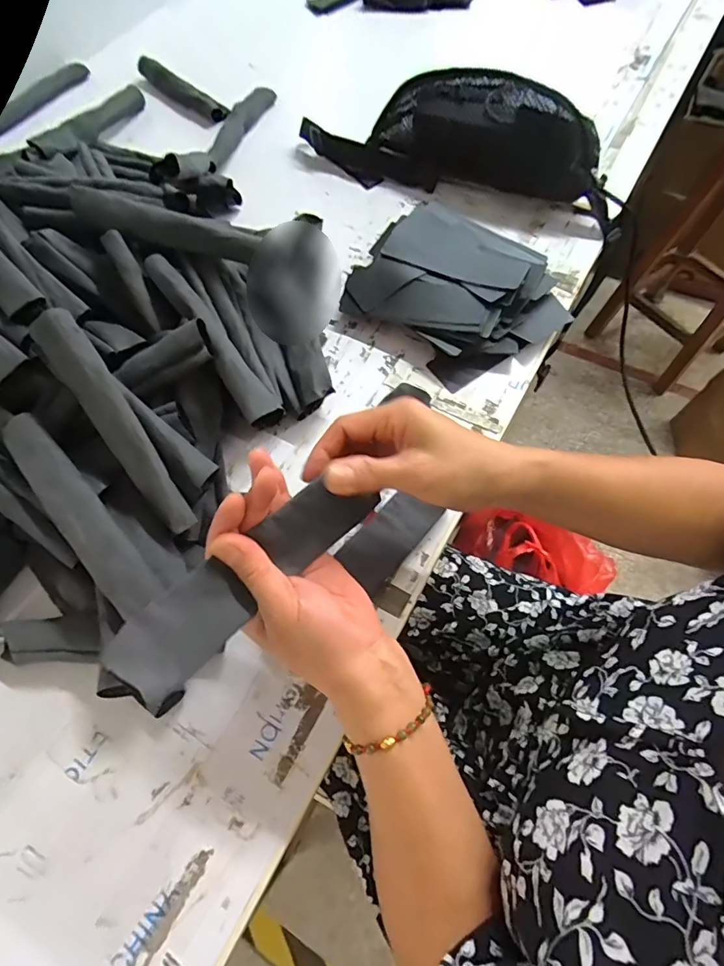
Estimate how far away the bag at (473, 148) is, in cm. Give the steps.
Edges: (300, 126), (600, 187)
Actual span ~ 36.3 cm
Apparent span = sqrt((600 - 300)**2 + (187 - 126)**2) = 306 px
Focal length ~ 470 px
Depth = focal length * actual span / apparent span = 470 * 36.3 / 306 = 55.8 cm
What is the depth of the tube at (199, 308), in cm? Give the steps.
Edges: (158, 254), (270, 420)
Actual span ~ 16.8 cm
Apparent span = sqrt((270 - 158)**2 + (420 - 254)**2) = 200 px
Depth = focal length * actual span / apparent span = 470 * 16.8 / 200 = 39.5 cm
